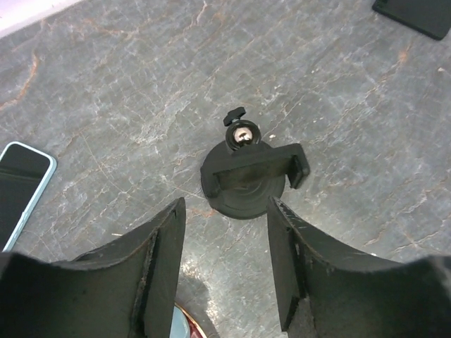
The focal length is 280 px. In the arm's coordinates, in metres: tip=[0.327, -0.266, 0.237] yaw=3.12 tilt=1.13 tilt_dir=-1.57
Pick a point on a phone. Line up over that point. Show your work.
Phone: at (27, 169)
Spot straight below the gripper: (236, 225)
Error right in the picture ~ -0.292 m
Error up in the picture ~ 0.077 m
Picture right, in the arm's axes = (cos(yaw), sin(yaw)) = (cos(3.12), sin(3.12)) = (-1.000, 0.022)
Picture up, in the arm's axes = (-sin(yaw), cos(yaw)) = (-0.022, -1.000)
Move = error right * picture right + error up * picture up = -0.292 * (-1.000, 0.022) + 0.077 * (-0.022, -1.000) = (0.290, -0.083) m
Target = tip + move = (0.327, -0.266) + (0.290, -0.083) = (0.617, -0.349) m
Length of the move = sqrt(0.290**2 + (-0.083)**2) = 0.302 m
Already lined up (within 0.02 m)? 0.302 >= 0.02, so no
